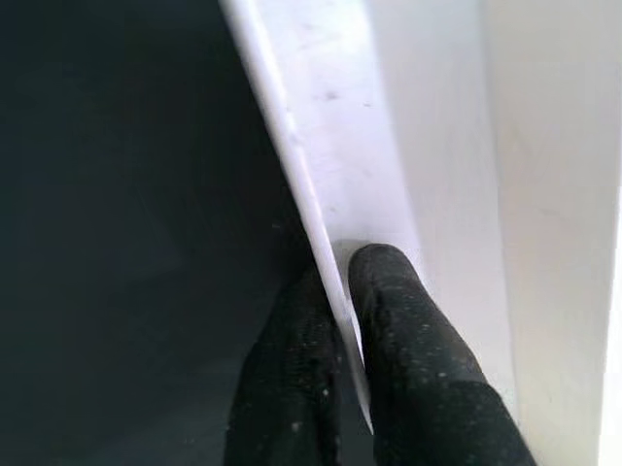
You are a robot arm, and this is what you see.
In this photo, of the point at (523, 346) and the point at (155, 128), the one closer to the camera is the point at (155, 128).
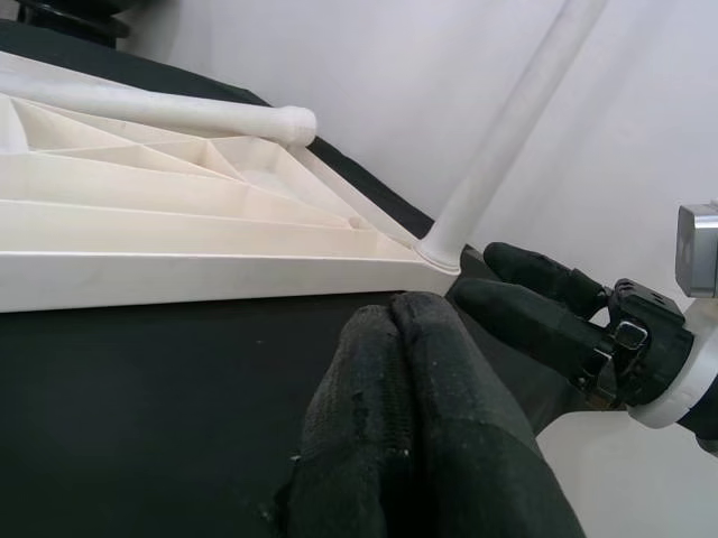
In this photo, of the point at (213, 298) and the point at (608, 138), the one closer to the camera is the point at (213, 298).
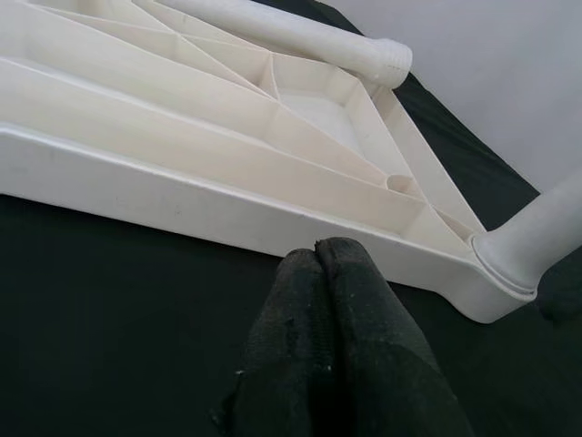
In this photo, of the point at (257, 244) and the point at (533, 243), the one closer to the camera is the point at (257, 244).
